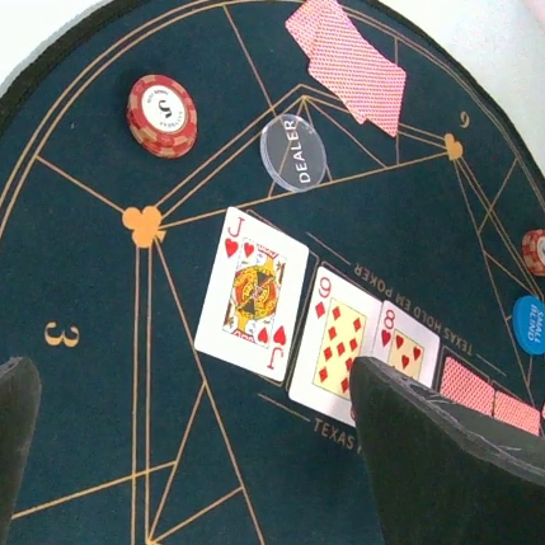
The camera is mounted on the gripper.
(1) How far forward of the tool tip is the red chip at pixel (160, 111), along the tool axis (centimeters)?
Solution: Roughly 18.5 centimeters ahead of the tips.
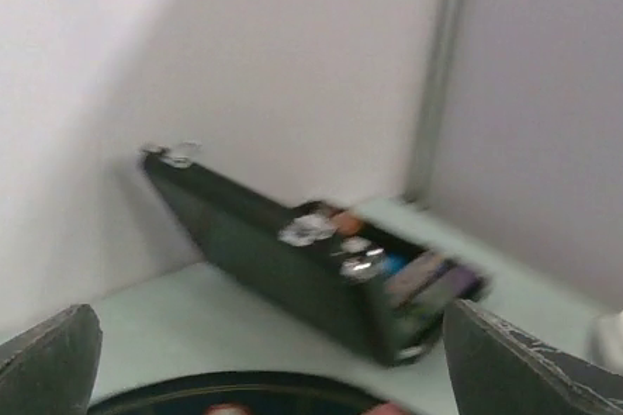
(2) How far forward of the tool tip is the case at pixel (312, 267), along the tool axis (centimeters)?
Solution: Roughly 23.1 centimeters ahead of the tips.
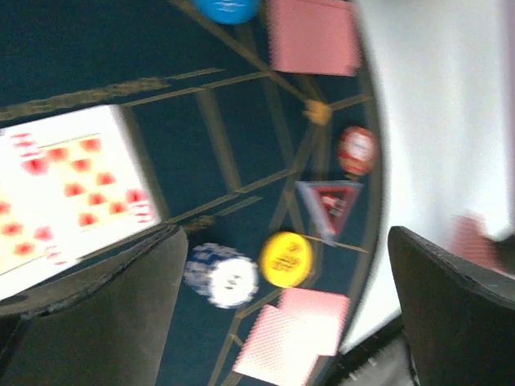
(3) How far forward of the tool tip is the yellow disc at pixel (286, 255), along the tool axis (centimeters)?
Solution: Roughly 7.7 centimeters ahead of the tips.
